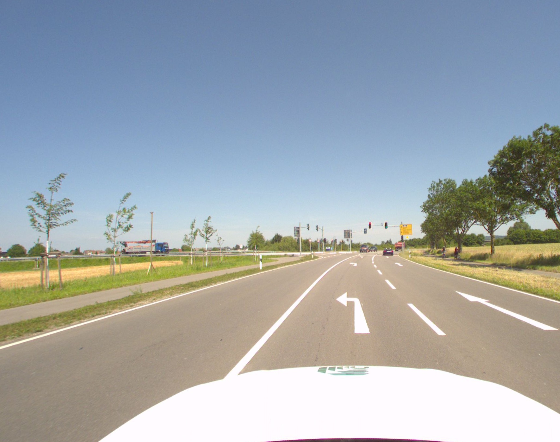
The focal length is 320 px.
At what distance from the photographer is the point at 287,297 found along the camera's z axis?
9.47m

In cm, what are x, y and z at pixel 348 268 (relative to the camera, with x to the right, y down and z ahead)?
(480, 326, 2095)

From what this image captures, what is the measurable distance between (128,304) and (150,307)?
1.34 m

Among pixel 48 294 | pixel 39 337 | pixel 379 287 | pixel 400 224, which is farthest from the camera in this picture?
pixel 400 224

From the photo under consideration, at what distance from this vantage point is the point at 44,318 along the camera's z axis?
8541 millimetres

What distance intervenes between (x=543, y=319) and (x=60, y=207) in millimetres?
19782

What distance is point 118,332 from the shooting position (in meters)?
6.35

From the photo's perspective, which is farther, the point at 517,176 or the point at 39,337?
the point at 517,176

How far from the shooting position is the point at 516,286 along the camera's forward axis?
9.71 m

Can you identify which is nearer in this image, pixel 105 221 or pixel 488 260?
pixel 105 221

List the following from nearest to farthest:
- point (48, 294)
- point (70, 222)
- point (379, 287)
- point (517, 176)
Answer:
point (379, 287)
point (48, 294)
point (70, 222)
point (517, 176)

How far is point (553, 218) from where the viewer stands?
18.4 m

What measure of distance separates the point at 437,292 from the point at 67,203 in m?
17.4

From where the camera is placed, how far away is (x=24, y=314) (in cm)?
1055

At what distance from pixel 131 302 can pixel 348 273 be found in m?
11.3

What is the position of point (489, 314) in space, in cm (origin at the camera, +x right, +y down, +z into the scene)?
(460, 201, 609)

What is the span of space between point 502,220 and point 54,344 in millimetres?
34521

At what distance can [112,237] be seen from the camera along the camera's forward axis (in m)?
27.3

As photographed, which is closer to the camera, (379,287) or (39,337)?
(39,337)

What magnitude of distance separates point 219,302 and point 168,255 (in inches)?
2549

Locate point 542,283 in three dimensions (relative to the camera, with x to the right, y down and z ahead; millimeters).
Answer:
(9834, 2297, 10115)

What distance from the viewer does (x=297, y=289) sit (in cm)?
1144

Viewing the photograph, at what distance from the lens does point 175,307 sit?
881 centimetres
